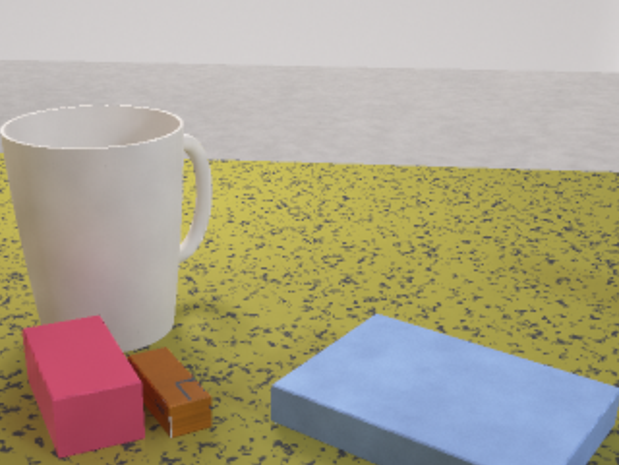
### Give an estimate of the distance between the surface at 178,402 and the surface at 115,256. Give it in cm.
9.2

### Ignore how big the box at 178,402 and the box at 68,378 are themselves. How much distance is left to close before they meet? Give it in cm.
0.7

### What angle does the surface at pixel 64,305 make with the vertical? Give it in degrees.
6

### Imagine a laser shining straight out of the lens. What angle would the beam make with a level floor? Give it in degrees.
20

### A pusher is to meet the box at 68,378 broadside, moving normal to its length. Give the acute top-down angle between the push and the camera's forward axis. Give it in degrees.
63

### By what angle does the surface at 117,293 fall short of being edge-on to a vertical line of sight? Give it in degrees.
6

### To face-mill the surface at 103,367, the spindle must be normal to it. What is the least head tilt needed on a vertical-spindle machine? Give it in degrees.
0

